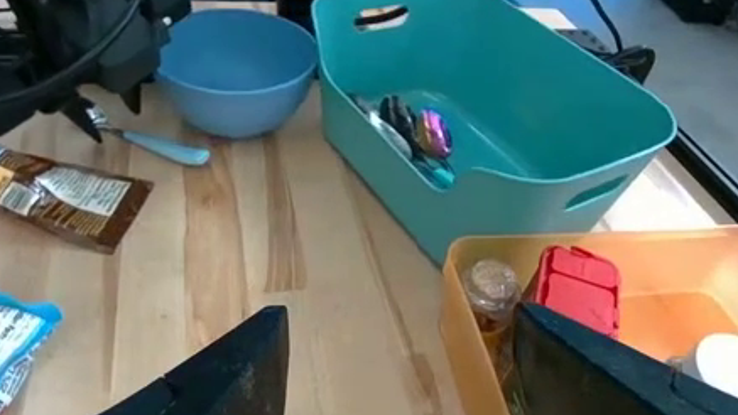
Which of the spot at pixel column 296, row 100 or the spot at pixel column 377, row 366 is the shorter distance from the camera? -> spot at pixel column 377, row 366
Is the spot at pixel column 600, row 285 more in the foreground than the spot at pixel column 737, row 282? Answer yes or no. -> yes
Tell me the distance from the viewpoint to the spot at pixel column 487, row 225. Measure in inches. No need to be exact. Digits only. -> 14
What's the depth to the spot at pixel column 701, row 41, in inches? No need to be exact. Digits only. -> 118
